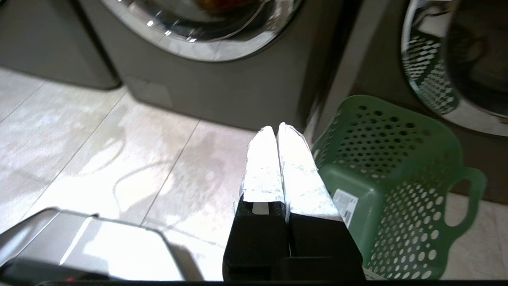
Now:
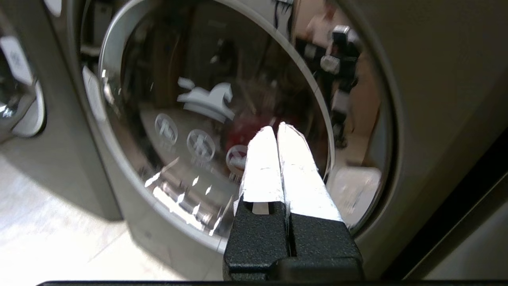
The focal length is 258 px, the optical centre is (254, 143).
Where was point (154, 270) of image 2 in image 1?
[160, 118]
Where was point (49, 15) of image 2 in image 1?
out of view
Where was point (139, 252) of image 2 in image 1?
[142, 108]
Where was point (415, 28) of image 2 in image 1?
out of view
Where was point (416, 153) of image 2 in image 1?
out of view
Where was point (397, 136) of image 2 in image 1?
out of view
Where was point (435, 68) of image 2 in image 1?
out of view
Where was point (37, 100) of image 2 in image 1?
out of view
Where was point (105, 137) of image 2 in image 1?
out of view
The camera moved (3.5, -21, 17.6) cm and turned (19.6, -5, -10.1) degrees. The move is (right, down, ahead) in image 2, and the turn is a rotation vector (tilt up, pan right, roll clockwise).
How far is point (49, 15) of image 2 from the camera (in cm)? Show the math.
In image 1: out of view, so can't triangulate
Depth ~ 42.2 cm
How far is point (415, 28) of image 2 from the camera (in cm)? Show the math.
In image 1: out of view, so can't triangulate
Depth ~ 20.9 cm
